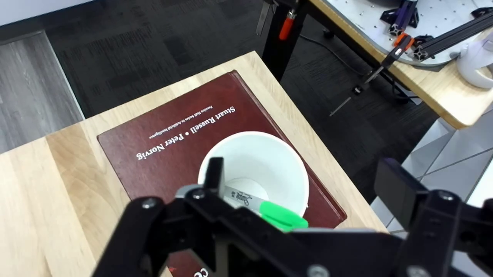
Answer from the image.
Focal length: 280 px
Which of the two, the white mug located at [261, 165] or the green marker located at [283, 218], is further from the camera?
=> The white mug.
